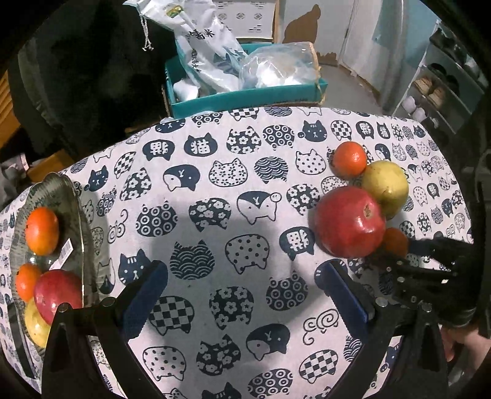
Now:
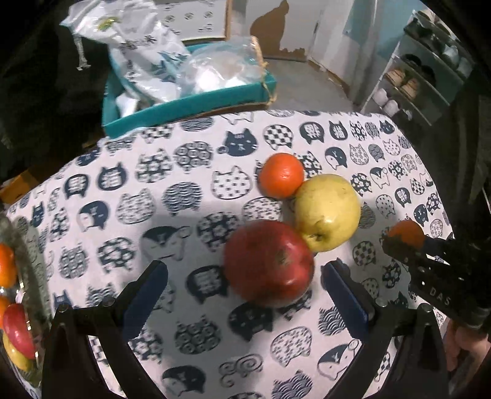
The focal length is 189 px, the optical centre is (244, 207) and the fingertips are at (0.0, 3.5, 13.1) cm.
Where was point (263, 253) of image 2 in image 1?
[352, 209]
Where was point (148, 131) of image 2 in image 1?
[234, 110]
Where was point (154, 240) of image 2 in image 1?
[249, 202]
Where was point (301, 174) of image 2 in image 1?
[365, 159]
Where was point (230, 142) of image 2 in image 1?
[306, 129]
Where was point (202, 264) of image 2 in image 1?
[293, 225]
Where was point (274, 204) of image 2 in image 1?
[343, 182]
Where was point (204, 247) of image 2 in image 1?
[293, 211]
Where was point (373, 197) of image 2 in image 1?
[411, 187]
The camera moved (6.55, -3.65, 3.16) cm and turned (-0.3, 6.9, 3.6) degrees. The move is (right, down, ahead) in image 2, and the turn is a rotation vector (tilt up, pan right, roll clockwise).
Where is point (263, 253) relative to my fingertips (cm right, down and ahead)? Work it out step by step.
In image 1: (352, 209)
Lens distortion: too large to triangulate
Depth ~ 11.7 cm
Right of the camera = (x - centre x) * depth / focal length = (263 - 244) * 11.7 / 189 = 1.2 cm
Down from the camera = (y - centre y) * depth / focal length = (253 - 207) * 11.7 / 189 = 2.8 cm
From the fingertips = (right, down, depth) - fingertips = (1.2, 2.8, 11.7) - (0.0, 3.5, 13.1) = (1.2, -0.7, -1.4) cm
Between the fingers? yes
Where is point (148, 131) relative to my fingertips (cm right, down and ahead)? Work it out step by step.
In image 1: (234, 110)
Lens distortion: too large to triangulate
Depth ~ 18.8 cm
Right of the camera ~ -11.2 cm
Down from the camera ~ -8.9 cm
From the fingertips = (right, down, depth) - fingertips = (-11.2, -8.9, 18.8) - (0.0, 3.5, 13.1) = (-11.2, -12.4, 5.7) cm
Between the fingers? no
